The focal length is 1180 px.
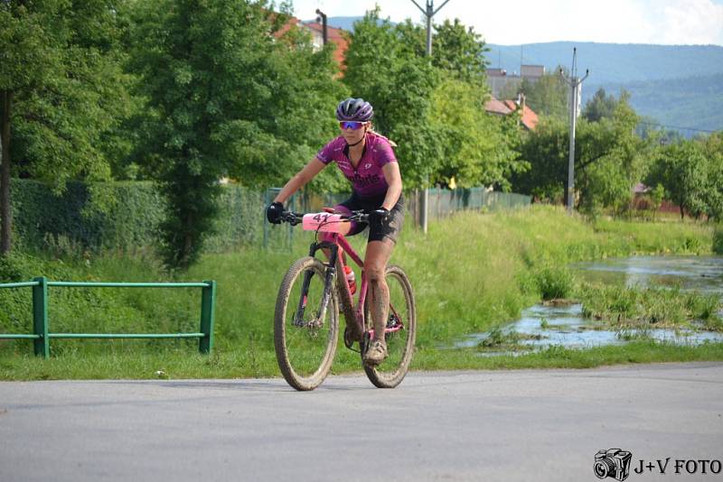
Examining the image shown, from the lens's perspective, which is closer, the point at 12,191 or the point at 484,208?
the point at 12,191

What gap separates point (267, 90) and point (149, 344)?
638cm

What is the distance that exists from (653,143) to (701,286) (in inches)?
1776

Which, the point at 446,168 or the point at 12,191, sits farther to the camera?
the point at 446,168

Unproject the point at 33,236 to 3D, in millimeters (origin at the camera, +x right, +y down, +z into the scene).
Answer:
(-6258, -78, 22578)

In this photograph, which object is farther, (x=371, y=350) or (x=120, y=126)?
(x=120, y=126)

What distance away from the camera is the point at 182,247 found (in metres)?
23.5

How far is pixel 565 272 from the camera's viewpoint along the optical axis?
32062mm

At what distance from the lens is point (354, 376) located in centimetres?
1028

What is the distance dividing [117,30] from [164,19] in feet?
2.98

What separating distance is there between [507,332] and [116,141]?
7.99 metres

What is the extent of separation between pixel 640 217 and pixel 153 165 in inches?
2237

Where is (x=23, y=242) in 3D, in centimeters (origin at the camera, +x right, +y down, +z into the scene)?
(-634, 3, 2220)

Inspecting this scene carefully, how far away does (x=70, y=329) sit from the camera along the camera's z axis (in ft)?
59.1

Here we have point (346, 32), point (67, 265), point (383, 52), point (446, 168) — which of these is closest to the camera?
point (67, 265)

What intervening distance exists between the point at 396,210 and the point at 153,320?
11.7 meters

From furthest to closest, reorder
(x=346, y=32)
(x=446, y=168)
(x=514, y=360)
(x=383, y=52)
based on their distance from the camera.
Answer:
1. (x=446, y=168)
2. (x=346, y=32)
3. (x=383, y=52)
4. (x=514, y=360)

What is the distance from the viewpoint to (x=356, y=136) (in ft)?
27.4

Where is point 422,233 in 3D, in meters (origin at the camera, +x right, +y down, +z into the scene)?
(1.84, -0.23, 35.62)

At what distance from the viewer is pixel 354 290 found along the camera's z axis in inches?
348

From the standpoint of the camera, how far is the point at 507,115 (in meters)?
68.6

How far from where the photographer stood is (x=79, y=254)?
74.6 ft

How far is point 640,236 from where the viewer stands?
5897 cm
